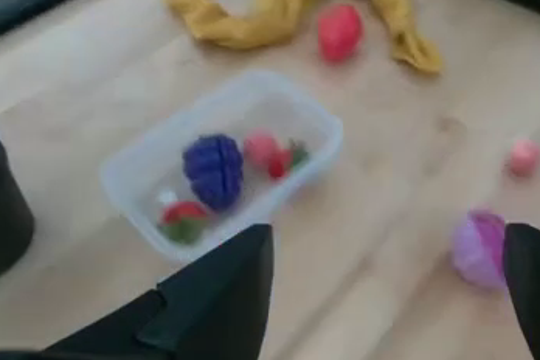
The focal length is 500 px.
- Along the approach vector, what's the offset from the TCP to the purple bumpy fruit? Round it. Reply in plain English.
- The approach depth from the fingertips to the purple bumpy fruit is about 28 cm.
- In the photo, does the purple bumpy fruit appear to the left of the hand? (Y/N)
- Y
